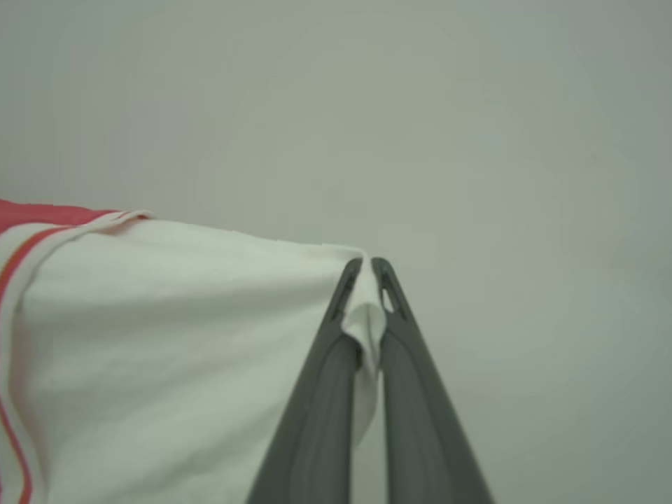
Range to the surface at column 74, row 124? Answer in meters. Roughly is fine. about 0.28 meters
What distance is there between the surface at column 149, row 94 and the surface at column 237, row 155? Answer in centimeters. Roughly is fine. about 8 centimeters
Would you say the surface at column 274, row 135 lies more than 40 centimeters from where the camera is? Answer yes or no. no
